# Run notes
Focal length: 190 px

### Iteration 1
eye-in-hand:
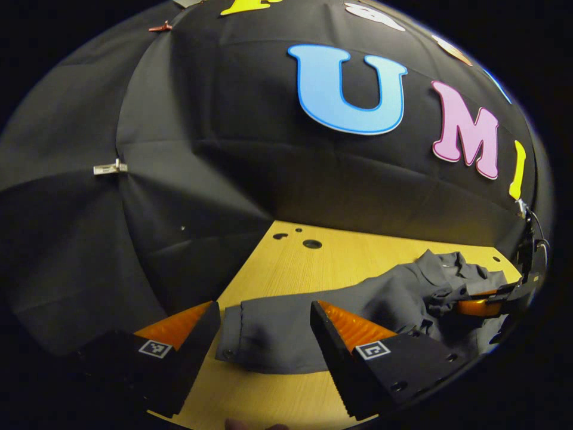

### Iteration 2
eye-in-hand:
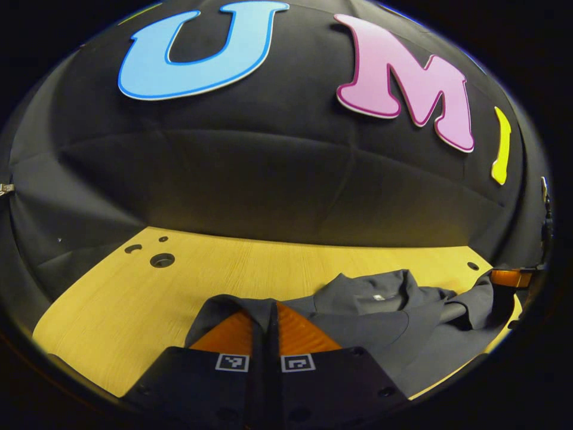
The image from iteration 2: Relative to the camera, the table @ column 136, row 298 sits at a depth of 205 mm.
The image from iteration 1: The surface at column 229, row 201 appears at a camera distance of 562 mm.
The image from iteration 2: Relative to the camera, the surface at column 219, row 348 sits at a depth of 70 mm.
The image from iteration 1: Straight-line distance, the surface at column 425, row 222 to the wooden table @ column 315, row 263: 447 mm.
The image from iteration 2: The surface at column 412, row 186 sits 334 mm from the camera.
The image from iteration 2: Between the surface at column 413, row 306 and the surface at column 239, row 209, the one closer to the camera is the surface at column 413, row 306.
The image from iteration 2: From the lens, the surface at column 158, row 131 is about 253 mm away.
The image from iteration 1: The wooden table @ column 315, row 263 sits 427 mm from the camera.
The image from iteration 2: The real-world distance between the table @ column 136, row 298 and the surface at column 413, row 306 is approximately 459 mm.
